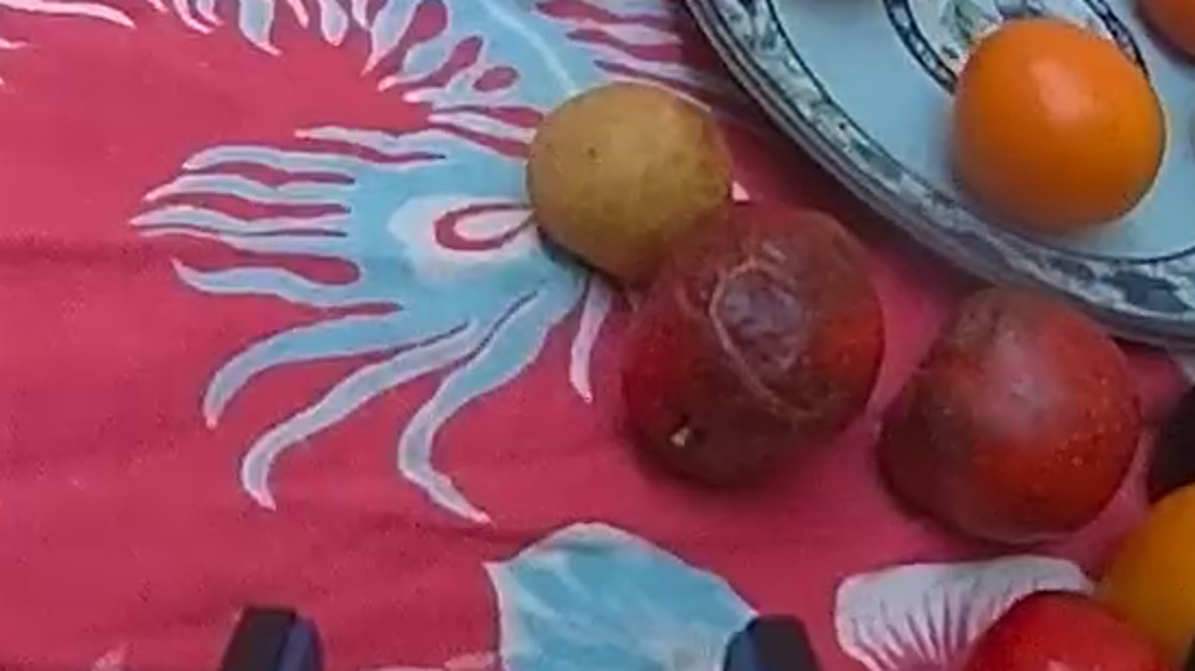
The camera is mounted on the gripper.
Suppose the camera faces due south. Is the brown fruit at (1007, 437) on the west or east side of the yellowish fruit at (633, 172)?
1) east 2) west
Answer:
2)
In a 1x2 grid whose cells are indexed by decreasing x, which cell contains the brown fruit at (1007, 437), column 1 or column 0?
1) column 1 2) column 0
Answer:
2)
A scanner reads this picture one horizontal line at a time, beginning with the bottom line. Which of the yellowish fruit at (633, 172) or the red fruit at (755, 339) does it reach first?
1) the red fruit 2) the yellowish fruit
Answer:
1)
If this picture were rotated 90 degrees counterclockwise, which of the yellowish fruit at (633, 172) or the brown fruit at (1007, 437) would be further left?
1) the brown fruit 2) the yellowish fruit
Answer:
2)
